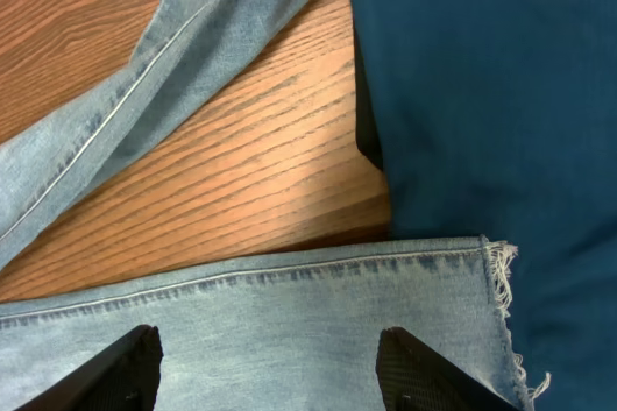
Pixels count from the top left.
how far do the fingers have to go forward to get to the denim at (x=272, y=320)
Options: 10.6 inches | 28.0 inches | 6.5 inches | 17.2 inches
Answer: 6.5 inches
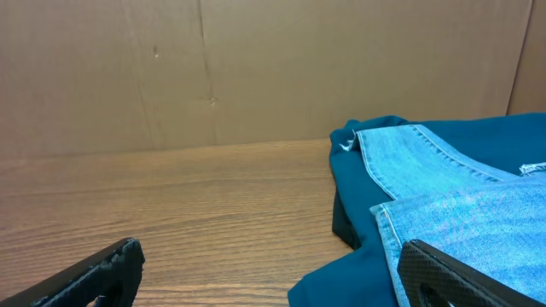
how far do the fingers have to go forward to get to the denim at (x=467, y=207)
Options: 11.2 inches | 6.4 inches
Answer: 6.4 inches
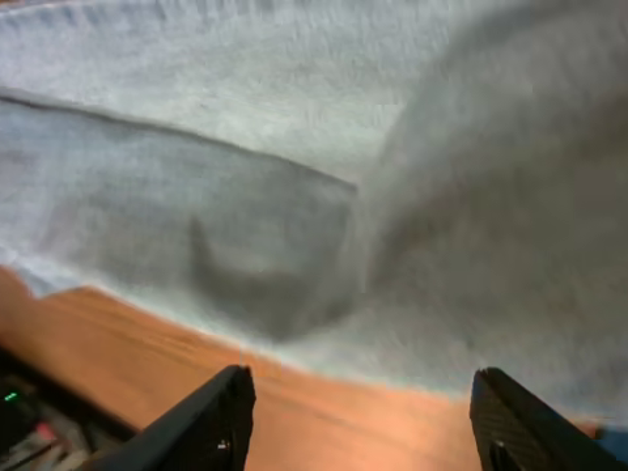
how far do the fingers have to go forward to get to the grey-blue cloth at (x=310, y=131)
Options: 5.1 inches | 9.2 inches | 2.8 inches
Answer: 5.1 inches
